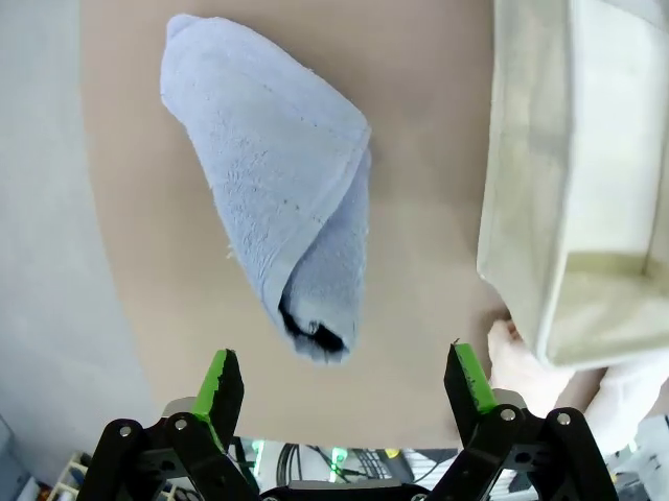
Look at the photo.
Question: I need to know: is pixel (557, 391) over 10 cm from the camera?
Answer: yes

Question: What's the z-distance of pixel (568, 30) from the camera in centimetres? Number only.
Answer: 14.4

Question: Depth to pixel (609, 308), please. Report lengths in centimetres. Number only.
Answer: 24.3

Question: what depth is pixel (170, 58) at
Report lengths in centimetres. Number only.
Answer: 23.0

